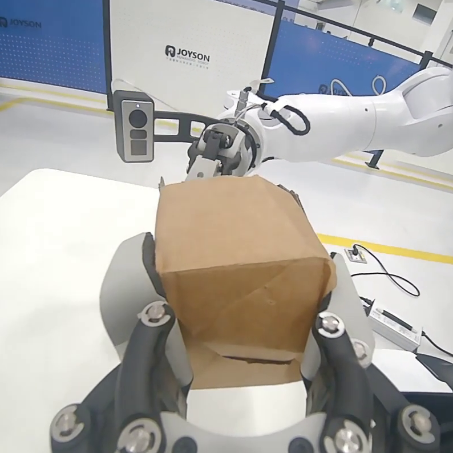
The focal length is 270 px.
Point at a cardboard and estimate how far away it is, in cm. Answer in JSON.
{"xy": [246, 271], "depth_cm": 9.8}
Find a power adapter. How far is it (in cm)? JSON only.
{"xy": [383, 322], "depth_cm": 122.1}
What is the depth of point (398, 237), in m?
2.014
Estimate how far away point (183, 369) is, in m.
0.095
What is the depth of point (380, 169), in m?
3.079
